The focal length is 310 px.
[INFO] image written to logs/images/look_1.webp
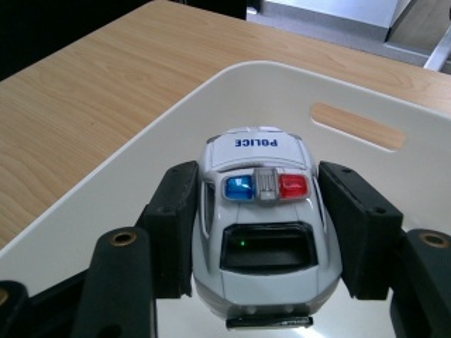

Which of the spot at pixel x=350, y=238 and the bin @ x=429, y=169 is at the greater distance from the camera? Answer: the bin @ x=429, y=169
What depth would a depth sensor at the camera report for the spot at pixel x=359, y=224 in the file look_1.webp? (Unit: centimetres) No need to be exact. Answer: 7 cm
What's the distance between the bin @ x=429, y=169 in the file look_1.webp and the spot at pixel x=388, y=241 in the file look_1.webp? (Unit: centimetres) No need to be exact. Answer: 17 cm
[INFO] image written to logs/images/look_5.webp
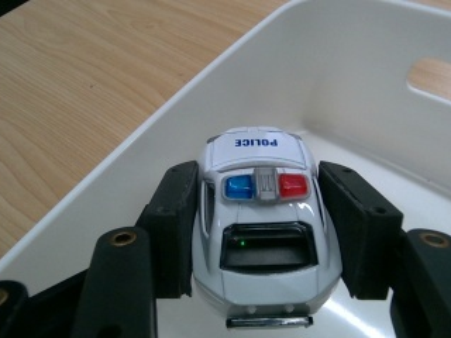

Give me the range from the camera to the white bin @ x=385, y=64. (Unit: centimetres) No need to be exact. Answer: 16 cm
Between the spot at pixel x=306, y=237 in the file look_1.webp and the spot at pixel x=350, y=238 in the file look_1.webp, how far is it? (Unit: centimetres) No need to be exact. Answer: 1 cm
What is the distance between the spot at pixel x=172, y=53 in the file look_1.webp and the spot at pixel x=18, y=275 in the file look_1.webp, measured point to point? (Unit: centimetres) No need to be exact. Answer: 35 cm
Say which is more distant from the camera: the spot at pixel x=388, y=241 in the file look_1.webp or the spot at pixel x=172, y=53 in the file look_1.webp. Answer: the spot at pixel x=172, y=53 in the file look_1.webp
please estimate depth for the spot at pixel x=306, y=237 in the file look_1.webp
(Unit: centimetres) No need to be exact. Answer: 8 cm
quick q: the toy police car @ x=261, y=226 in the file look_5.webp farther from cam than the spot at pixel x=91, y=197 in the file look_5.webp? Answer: no
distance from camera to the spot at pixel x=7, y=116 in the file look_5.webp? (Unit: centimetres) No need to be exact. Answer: 26 cm
